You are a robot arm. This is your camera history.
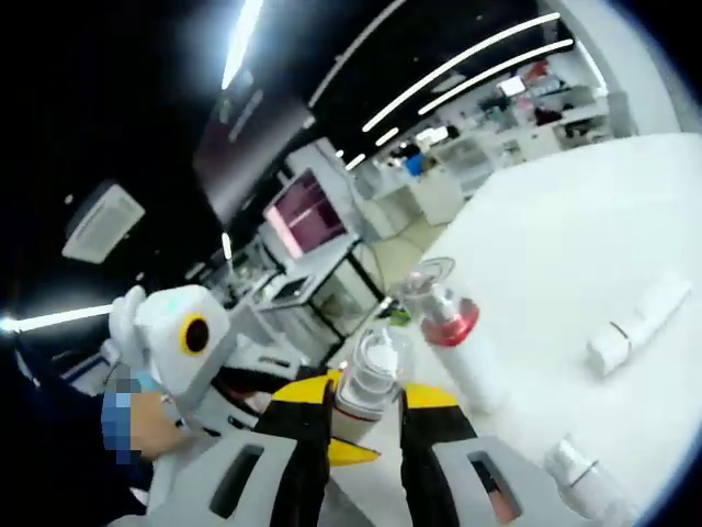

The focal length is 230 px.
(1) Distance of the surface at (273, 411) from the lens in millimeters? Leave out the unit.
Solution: 68
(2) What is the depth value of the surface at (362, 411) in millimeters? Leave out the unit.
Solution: 95
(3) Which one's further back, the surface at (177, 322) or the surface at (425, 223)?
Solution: surface at (425, 223)
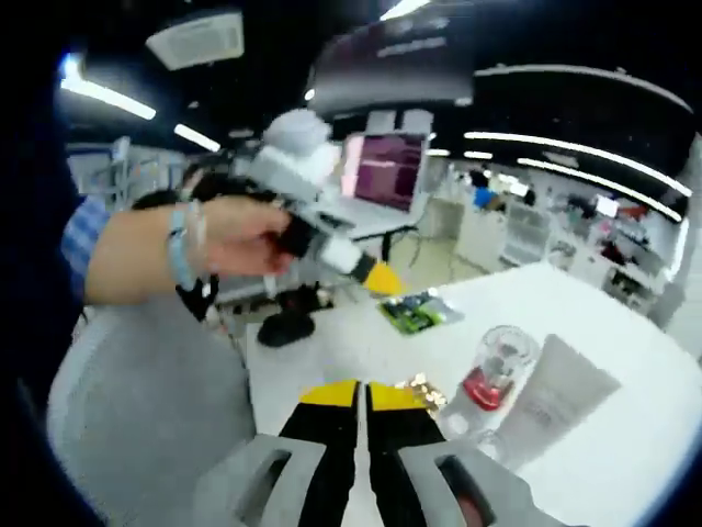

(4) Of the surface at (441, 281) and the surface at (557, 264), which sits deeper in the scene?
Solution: surface at (441, 281)
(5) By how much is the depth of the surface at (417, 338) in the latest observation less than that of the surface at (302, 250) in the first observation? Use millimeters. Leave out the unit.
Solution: 418
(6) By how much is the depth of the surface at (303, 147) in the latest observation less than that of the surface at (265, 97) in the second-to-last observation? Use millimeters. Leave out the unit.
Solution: 266
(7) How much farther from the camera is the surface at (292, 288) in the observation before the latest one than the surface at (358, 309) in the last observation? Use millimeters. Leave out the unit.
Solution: 117
